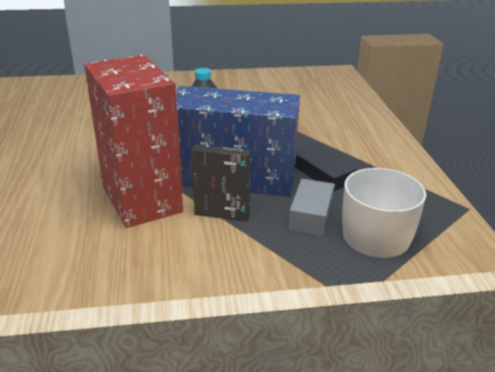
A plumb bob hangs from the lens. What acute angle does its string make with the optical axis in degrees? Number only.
57

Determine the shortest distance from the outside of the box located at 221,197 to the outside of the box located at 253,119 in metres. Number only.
0.062

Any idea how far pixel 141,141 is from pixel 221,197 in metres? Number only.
0.152

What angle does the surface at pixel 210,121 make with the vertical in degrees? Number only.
0

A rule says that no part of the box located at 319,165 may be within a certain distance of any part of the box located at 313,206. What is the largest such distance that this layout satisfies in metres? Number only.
0.032

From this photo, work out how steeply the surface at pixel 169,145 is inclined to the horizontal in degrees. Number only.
90

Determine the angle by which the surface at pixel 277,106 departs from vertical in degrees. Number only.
90

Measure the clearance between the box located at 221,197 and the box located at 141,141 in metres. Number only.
0.019

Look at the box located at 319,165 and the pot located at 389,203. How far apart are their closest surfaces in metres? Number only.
0.075

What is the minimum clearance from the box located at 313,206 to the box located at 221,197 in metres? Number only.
0.066

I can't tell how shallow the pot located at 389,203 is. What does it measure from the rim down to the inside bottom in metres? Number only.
0.083

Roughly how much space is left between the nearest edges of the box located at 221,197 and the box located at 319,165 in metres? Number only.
0.156

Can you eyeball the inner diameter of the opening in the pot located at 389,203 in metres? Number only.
0.110

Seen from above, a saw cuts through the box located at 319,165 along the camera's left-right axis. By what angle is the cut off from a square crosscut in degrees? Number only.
36

